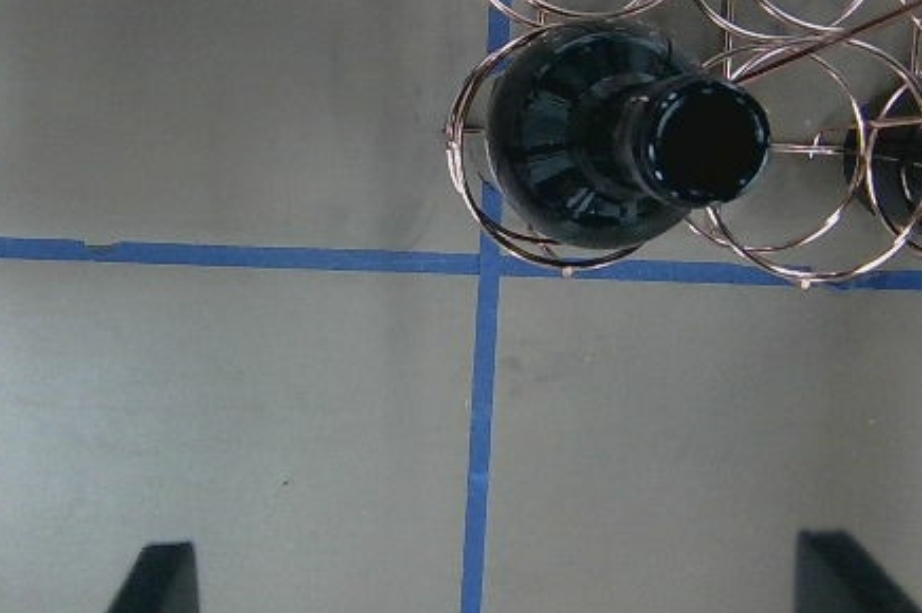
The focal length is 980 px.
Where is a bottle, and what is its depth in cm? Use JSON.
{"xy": [616, 138], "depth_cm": 23.2}
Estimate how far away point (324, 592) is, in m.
0.475
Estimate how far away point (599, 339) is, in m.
0.466
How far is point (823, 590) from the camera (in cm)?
13.5
